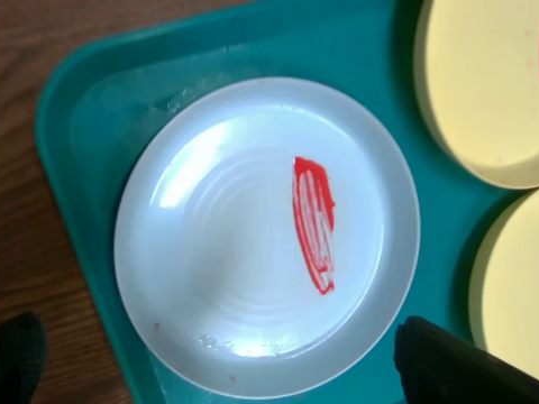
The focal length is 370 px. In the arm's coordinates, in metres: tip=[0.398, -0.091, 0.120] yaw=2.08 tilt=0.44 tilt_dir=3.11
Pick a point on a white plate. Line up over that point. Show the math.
White plate: pixel (243, 247)
Where the gripper would land: (170, 244)
Offset right in the picture ≈ 0.044 m
Offset up in the picture ≈ -0.004 m
Picture right, in the arm's axes = (cos(yaw), sin(yaw)) = (cos(2.08), sin(2.08)) = (-0.487, 0.873)
Picture up, in the arm's axes = (-sin(yaw), cos(yaw)) = (-0.873, -0.487)
Move = offset right × picture right + offset up × picture up = 0.044 × (-0.487, 0.873) + (-0.004) × (-0.873, -0.487) = (-0.018, 0.040) m
New position = tip + move = (0.398, -0.091) + (-0.018, 0.040) = (0.380, -0.051) m
Length of the move = √((-0.018)² + 0.040²) = 0.044 m
Lined up before the move (within 0.02 m)? 0.044 ≥ 0.02, so no
